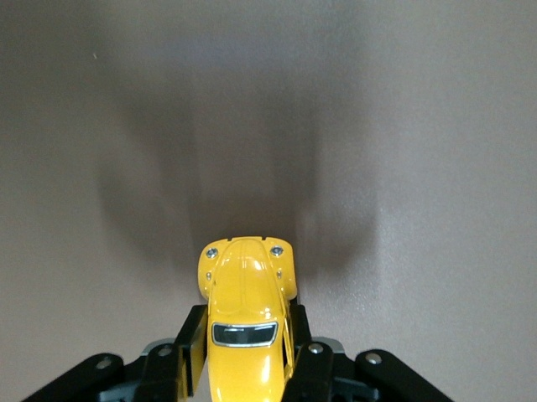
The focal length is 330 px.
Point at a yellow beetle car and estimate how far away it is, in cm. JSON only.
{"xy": [247, 282], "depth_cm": 13.3}
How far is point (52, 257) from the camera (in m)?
0.175
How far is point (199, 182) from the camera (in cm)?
16.1
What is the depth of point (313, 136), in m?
0.152
